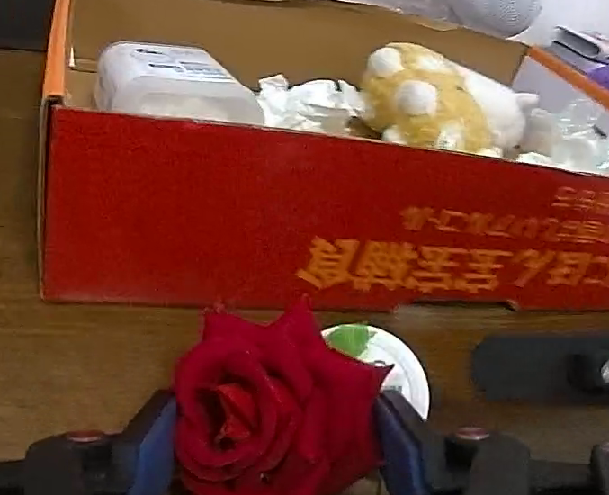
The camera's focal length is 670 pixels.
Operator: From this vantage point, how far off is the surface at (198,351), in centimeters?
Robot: It's roughly 15 centimeters from the lens.
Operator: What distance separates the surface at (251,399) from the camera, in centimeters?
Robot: Maybe 14 centimeters.
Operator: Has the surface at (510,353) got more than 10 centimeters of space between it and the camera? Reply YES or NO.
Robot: YES
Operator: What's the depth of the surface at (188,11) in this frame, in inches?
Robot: Close to 15 inches.
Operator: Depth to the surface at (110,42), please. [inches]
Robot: 15 inches or so.
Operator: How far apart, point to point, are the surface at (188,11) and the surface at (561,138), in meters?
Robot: Roughly 0.23 meters.
